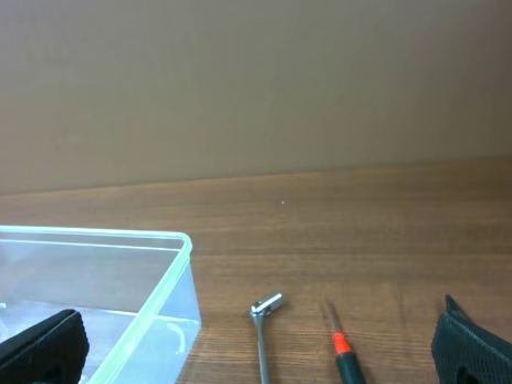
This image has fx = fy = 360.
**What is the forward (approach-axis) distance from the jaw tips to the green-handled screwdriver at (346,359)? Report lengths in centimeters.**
around 13.1 centimeters

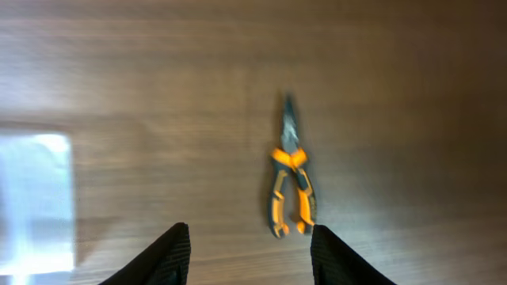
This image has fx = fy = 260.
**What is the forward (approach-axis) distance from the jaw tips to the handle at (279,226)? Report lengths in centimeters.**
around 15.4 centimeters

